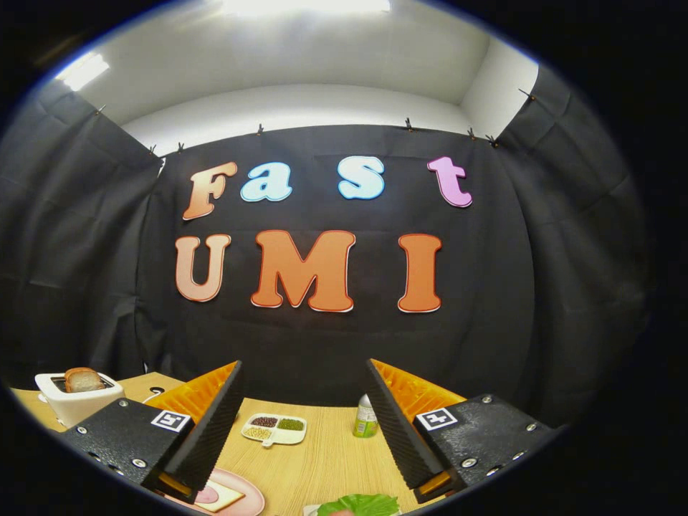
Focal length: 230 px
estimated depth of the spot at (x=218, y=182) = 38.2 inches
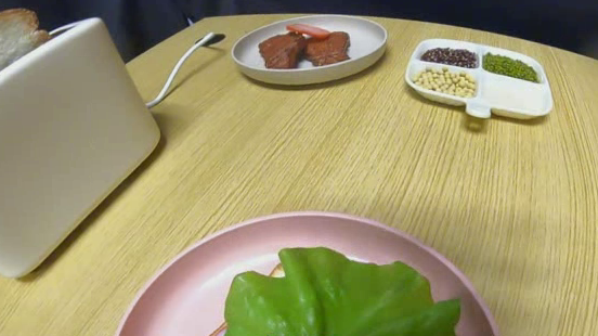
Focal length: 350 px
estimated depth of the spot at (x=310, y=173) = 11.3 inches
